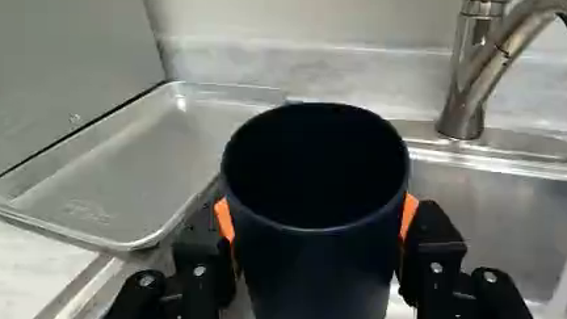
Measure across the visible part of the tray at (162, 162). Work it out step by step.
True size ≈ 33.8 cm
Edge pixels: (44, 229), (282, 95)
Size in pixels = √((282 − 44)² + (229 − 95)²) = 273 px
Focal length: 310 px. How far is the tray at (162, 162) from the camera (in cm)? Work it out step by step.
Depth = focal length × true size ÷ size in pixels = 310 × 33.8 ÷ 273 = 38.4 cm
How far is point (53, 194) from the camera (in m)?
0.35
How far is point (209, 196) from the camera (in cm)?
32.4
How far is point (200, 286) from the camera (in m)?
0.12
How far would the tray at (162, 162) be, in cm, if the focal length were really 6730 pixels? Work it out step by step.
Depth = focal length × true size ÷ size in pixels = 6730 × 33.8 ÷ 273 = 833.2 cm
